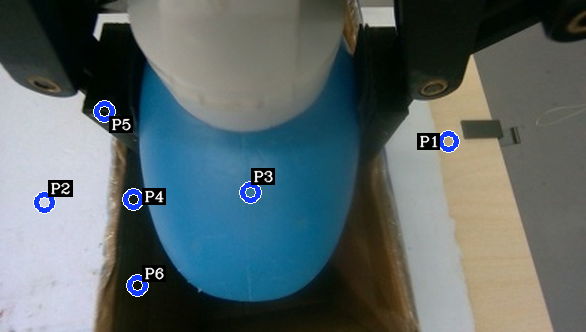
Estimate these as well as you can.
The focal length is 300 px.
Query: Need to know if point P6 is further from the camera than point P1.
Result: No
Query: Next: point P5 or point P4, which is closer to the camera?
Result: Point P5
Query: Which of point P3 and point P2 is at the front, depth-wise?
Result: Point P3
